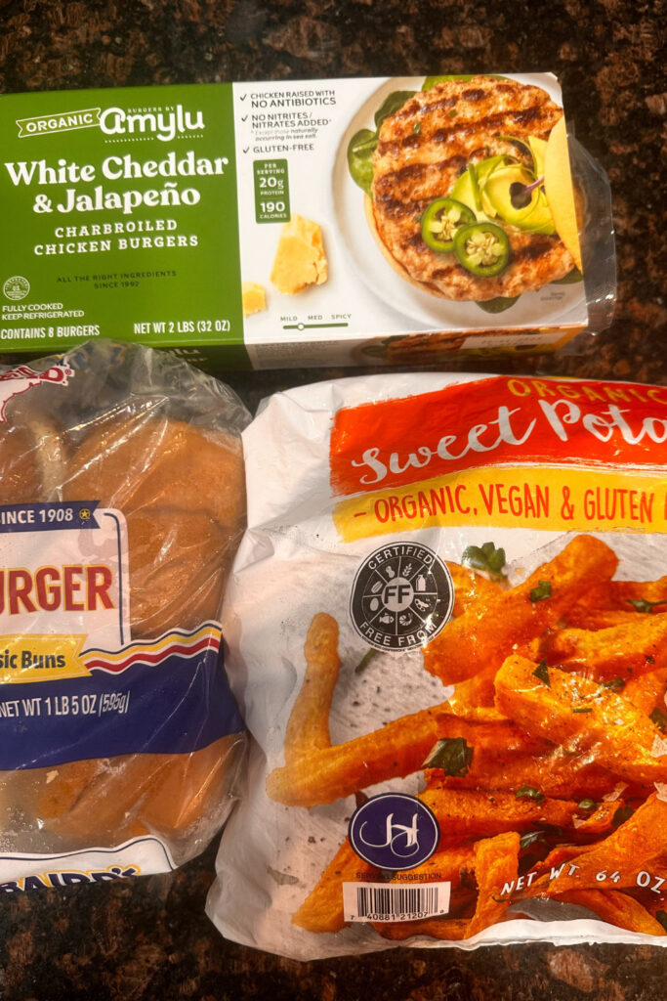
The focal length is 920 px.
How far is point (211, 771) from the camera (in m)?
0.391
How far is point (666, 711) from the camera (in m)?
0.349
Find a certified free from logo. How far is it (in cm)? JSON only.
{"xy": [401, 596], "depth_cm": 36.5}
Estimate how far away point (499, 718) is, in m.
0.353
